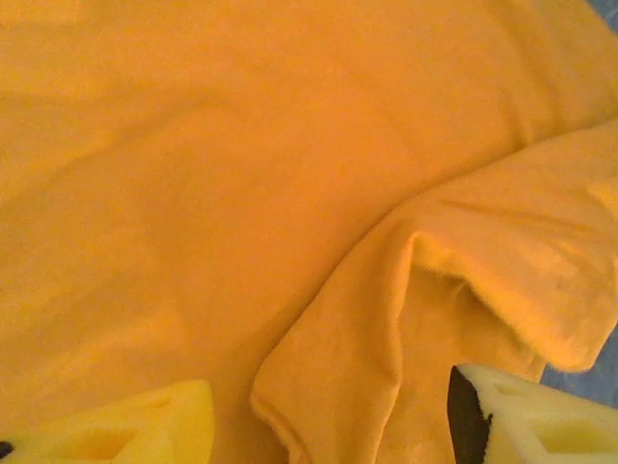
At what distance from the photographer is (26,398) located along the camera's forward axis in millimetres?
158

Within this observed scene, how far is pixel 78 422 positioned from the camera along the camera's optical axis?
72 mm

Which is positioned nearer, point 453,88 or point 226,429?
point 226,429

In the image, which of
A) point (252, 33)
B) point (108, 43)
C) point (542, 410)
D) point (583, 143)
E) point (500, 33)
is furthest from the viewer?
point (500, 33)

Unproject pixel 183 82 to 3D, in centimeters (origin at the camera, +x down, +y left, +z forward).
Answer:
(-6.3, 5.3, 19.3)

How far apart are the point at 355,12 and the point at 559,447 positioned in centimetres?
21.4

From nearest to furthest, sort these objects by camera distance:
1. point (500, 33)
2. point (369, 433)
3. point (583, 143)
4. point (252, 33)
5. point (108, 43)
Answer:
point (369, 433) → point (108, 43) → point (252, 33) → point (583, 143) → point (500, 33)

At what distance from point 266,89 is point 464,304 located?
0.131 metres

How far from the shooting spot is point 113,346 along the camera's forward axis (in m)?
0.168

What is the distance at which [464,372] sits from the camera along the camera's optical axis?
8.4 centimetres

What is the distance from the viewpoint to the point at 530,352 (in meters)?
0.205

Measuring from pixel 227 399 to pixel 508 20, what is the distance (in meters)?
0.251

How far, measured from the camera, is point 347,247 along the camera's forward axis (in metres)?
0.199

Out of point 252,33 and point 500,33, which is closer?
point 252,33

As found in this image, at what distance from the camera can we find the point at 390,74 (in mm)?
225

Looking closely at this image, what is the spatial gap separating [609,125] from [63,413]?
0.289 metres

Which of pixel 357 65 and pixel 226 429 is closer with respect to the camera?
pixel 226 429

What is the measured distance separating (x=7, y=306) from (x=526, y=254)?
0.199 metres

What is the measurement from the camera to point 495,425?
68 mm

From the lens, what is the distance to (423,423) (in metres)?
0.187

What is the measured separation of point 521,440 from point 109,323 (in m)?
0.148

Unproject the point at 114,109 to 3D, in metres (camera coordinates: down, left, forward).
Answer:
(-0.049, 0.078, 0.183)

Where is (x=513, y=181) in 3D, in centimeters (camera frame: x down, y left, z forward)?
(-2.4, -9.9, 21.6)
